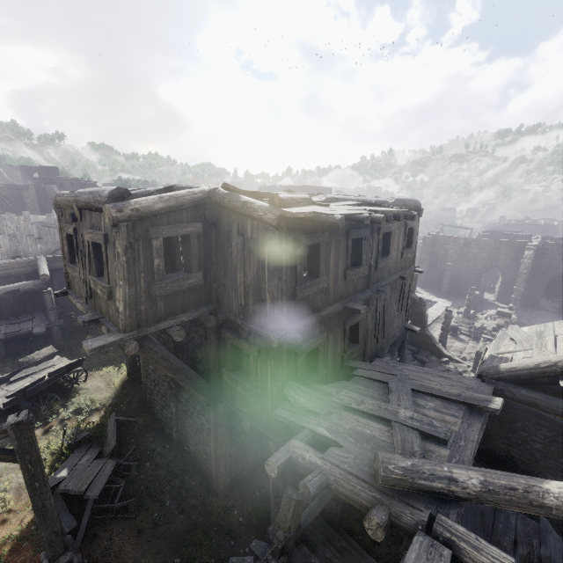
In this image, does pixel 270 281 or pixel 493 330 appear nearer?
pixel 270 281

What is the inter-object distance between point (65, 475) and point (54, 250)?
45.9 ft

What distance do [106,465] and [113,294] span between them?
6.66 m

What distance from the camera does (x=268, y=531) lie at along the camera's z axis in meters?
6.27

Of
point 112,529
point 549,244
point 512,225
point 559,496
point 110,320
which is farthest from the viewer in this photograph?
point 512,225

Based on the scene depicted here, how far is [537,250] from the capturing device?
28469mm

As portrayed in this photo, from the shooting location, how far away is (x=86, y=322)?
668cm

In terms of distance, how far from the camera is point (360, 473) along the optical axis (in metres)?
4.45

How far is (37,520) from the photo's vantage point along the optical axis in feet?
18.5

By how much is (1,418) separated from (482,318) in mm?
33037

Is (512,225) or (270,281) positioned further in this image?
(512,225)

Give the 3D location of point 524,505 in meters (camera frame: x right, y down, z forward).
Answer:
(3.24, 2.98, 3.75)

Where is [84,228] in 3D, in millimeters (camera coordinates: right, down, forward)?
(-4870, -1318, 6973)

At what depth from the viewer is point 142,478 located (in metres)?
9.20

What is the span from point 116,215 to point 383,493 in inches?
260

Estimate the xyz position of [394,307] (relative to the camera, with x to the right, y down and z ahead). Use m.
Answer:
(4.75, 1.09, 11.84)

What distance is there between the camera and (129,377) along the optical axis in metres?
13.6

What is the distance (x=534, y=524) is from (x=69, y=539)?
35.4 ft

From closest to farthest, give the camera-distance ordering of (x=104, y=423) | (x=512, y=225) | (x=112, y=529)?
(x=112, y=529), (x=104, y=423), (x=512, y=225)

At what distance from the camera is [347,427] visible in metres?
5.57

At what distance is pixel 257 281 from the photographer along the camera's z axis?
6430 mm

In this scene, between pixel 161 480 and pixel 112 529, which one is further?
pixel 161 480

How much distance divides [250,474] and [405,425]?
6.80 m
